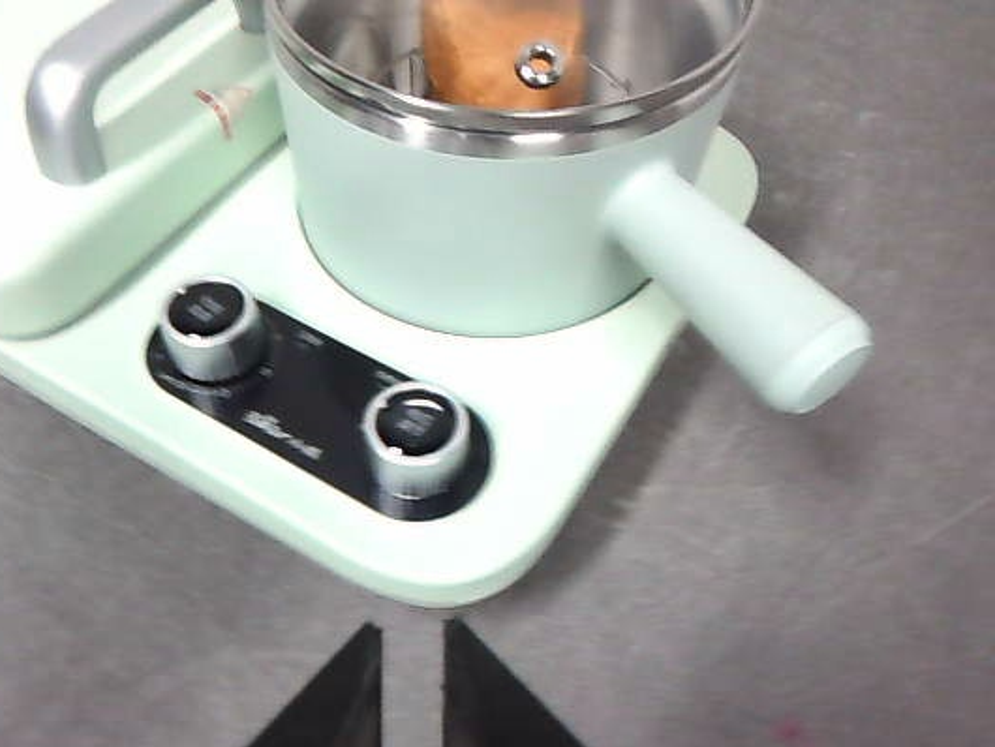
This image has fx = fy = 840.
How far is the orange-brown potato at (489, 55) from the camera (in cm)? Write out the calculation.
Physical size ≈ 5.5 cm
Edges: (425, 55), (581, 55)
Size in the image = 581 - 425 = 156 px
Depth = focal length * physical size / size in the image = 840 * 5.5 / 156 = 29.6 cm
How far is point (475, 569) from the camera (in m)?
0.260
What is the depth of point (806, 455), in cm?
34.7
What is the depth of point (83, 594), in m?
0.314
